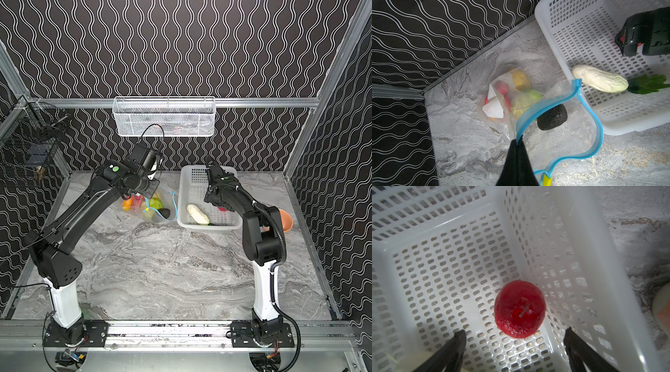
(1) Relative to my gripper, is the white basket at (557, 250) on the left or the right?
Solution: right
(2) In the gripper frame, how far must I translate up or down so I'm aligned with the white basket at (557, 250)? Roughly is fine. Write numbers in words.
Solution: sixty-seven millimetres up
(3) From the fingertips, how far forward (along the gripper axis) is the white basket at (557, 250)? Roughly is fine. Write numbers in words.
Solution: twenty millimetres
